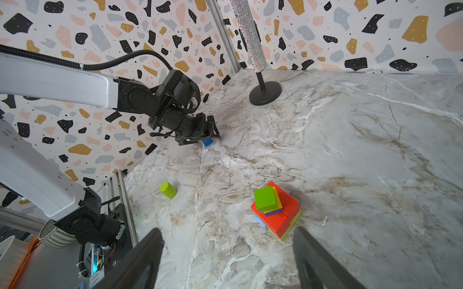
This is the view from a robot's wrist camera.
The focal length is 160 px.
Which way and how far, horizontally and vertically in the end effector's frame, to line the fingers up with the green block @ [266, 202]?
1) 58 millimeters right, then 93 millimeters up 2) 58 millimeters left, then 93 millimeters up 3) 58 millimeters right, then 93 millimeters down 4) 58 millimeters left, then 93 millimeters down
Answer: 3
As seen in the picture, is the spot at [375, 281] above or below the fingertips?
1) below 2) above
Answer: 1
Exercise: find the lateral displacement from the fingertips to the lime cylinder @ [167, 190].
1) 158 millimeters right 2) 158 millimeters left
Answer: 2
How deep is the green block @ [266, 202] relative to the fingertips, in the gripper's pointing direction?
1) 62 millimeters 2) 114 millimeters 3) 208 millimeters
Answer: 2
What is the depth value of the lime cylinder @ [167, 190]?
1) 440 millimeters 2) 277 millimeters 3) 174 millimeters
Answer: 1
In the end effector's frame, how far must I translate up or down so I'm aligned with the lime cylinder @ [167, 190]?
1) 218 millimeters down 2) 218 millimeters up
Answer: 1
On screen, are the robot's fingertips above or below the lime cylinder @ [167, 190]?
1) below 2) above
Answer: 1
